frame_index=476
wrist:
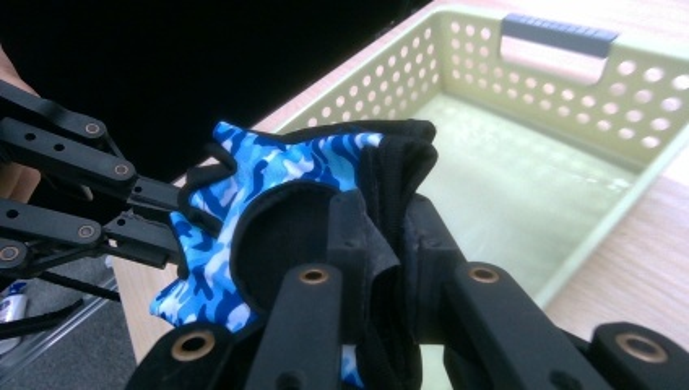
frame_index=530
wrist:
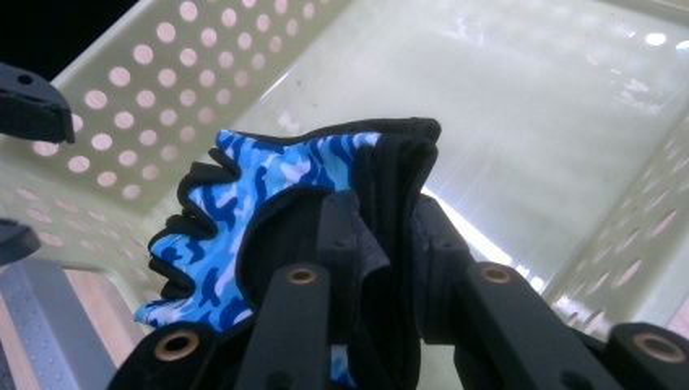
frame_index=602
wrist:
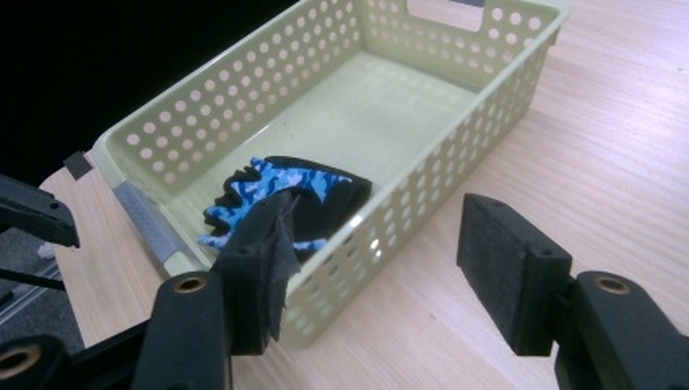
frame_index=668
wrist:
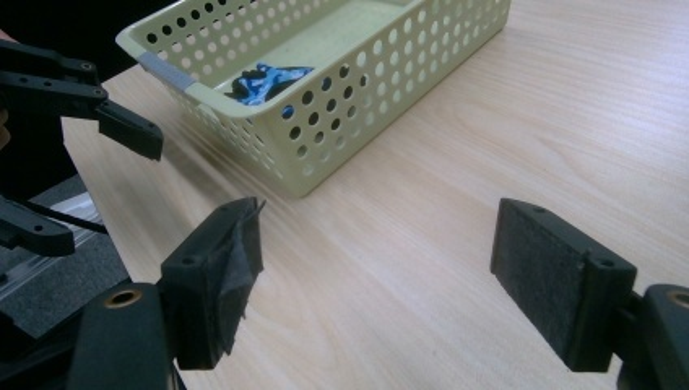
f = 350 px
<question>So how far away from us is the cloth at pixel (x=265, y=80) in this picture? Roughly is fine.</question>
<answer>31 centimeters</answer>
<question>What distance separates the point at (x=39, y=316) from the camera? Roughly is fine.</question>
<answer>106 centimeters</answer>
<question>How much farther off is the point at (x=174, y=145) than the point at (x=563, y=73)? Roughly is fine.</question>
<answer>5 centimeters</answer>
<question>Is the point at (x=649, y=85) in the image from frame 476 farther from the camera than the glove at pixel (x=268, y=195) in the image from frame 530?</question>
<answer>Yes</answer>
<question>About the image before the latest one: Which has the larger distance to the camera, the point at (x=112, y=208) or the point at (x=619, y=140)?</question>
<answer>The point at (x=112, y=208)</answer>
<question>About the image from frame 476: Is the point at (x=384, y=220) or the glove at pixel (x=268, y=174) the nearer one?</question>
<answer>The point at (x=384, y=220)</answer>
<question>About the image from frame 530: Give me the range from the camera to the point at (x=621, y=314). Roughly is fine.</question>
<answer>6 centimeters</answer>
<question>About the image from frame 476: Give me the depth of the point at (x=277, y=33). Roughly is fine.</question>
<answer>54 centimeters</answer>
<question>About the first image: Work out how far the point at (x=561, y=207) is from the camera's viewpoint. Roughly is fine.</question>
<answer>25 centimeters</answer>
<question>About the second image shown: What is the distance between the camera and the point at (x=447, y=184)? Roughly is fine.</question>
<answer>17 centimeters</answer>
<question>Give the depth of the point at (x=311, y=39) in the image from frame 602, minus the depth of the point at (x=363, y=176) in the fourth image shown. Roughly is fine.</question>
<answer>10 centimeters</answer>
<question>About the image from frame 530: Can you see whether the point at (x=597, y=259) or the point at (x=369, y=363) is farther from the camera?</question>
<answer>The point at (x=597, y=259)</answer>
